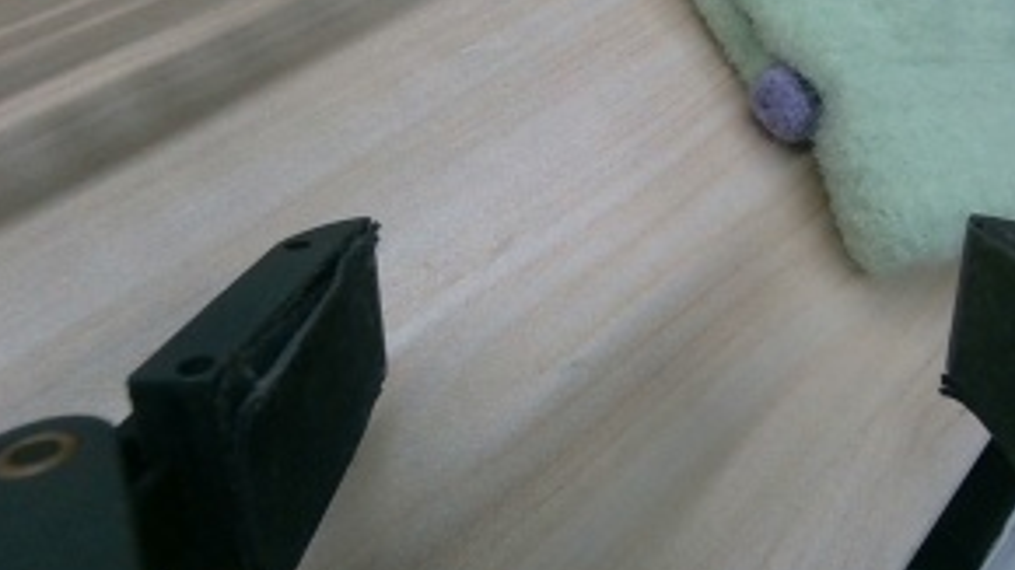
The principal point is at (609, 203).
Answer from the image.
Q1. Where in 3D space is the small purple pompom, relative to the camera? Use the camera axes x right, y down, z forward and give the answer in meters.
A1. 0.034, -0.019, 0.146

